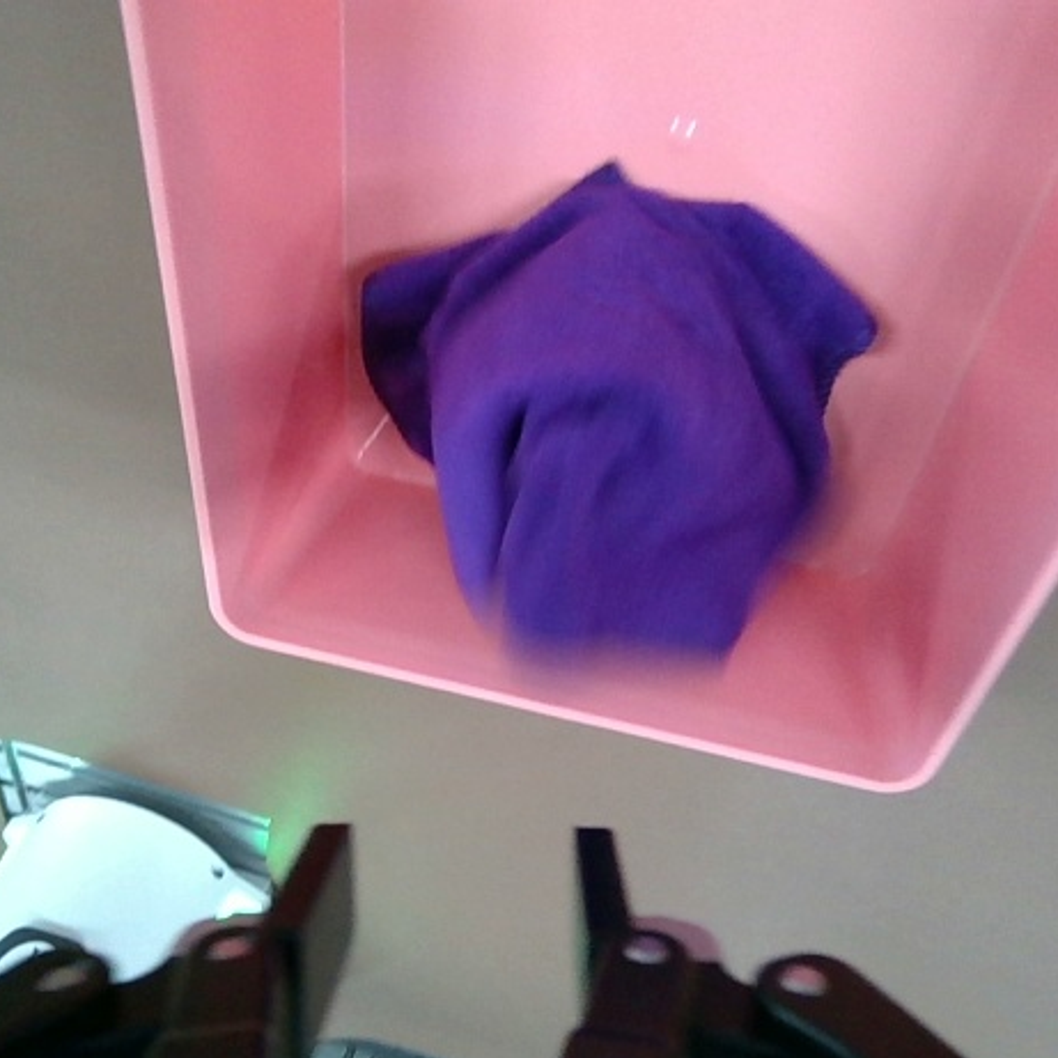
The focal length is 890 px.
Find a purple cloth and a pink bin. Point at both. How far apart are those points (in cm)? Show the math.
Purple cloth: pixel (609, 372), depth ≈ 25.1 cm
Pink bin: pixel (1022, 173), depth ≈ 26.5 cm
Gap in the image plane ≈ 14.1 cm
Depth gap = 26.5 - 25.1 = 1.4 cm
Total distance = √(gap in the image plane² + depth gap²) = √(14.1² + 1.4²) = 14.2 cm
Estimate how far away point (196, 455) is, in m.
0.260
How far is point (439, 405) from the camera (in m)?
0.279
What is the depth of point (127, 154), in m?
0.316
